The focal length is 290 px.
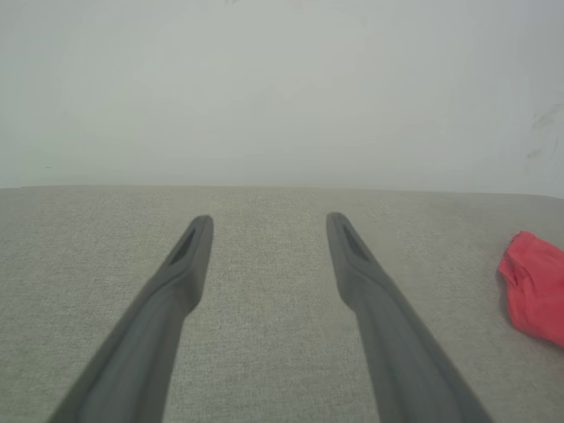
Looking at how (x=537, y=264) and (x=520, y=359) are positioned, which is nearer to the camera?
(x=520, y=359)

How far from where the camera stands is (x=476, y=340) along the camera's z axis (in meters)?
0.237

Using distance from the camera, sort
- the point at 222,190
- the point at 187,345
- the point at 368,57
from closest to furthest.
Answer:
the point at 187,345 → the point at 222,190 → the point at 368,57

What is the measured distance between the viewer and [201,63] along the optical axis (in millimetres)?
508

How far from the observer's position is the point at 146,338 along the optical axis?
0.204ft

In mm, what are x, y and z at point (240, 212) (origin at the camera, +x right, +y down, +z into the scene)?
(-54, 1, 368)

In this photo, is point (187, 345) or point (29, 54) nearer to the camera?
point (187, 345)

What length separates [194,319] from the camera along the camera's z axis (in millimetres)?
230

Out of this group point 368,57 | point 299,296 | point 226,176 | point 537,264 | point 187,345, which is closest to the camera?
point 187,345

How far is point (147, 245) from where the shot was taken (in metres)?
0.298

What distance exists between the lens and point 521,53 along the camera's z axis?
560 millimetres

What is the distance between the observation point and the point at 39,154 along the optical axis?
1.851 ft

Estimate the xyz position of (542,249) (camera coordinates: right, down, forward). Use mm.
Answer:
(301, 44, 323)

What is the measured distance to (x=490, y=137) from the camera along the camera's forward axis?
659 mm

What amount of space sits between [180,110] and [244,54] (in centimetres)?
16.2

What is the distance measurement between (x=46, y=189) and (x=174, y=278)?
1.466 feet

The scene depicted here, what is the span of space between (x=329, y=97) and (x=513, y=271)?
16.72 inches

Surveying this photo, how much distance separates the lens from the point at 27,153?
22.11 inches

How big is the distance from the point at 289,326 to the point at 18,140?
2.152 feet

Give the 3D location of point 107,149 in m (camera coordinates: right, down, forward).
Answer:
(-0.355, -0.127, 0.575)

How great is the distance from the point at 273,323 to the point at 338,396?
6.9 cm

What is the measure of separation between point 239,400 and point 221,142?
0.496m

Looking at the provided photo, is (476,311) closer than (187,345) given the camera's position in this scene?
No
